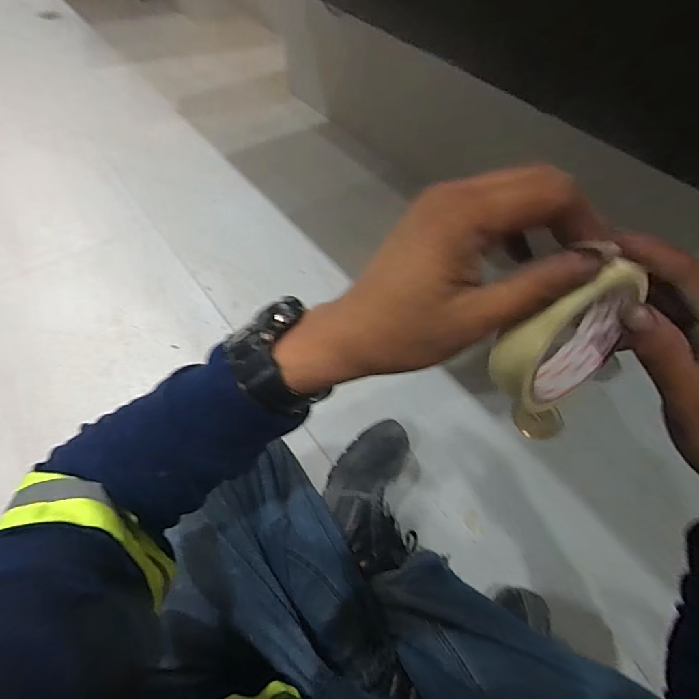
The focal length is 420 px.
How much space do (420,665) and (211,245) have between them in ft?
3.263

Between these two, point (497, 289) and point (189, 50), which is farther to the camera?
point (189, 50)

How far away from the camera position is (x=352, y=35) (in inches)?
48.76

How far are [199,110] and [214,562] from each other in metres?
1.623

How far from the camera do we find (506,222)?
0.171 metres

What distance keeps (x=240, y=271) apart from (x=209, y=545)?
0.761 m

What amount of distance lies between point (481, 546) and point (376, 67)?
124.8 cm

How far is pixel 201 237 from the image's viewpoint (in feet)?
3.656

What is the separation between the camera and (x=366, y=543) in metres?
0.608

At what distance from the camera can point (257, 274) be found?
42.08 inches

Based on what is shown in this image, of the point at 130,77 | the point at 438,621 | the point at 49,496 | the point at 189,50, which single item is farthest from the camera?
the point at 189,50

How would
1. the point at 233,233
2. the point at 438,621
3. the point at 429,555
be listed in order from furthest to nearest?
1. the point at 233,233
2. the point at 429,555
3. the point at 438,621

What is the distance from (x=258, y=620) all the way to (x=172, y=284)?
805 millimetres

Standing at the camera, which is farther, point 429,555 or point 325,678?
point 429,555

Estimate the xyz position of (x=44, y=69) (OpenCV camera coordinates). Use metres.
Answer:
(-1.257, -1.153, 1.739)

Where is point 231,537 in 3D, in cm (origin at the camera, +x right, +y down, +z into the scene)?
(-12.7, 20.3, 45.6)

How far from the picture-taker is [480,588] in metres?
0.676

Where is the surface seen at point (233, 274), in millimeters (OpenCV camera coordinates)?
(-296, -190, 1076)

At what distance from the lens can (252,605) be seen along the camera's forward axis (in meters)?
0.431

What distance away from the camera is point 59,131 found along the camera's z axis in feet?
4.849

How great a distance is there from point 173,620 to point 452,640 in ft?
1.002

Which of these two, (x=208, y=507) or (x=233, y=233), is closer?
(x=208, y=507)

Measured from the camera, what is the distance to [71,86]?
165.3cm
